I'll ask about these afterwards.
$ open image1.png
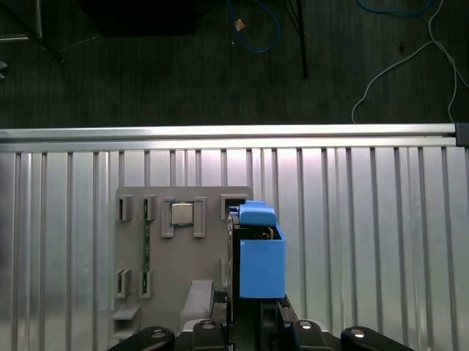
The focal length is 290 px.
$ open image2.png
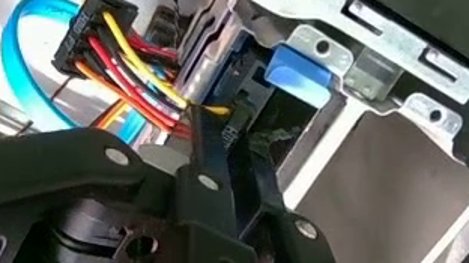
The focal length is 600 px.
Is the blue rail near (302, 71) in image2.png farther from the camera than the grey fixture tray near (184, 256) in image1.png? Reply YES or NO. NO
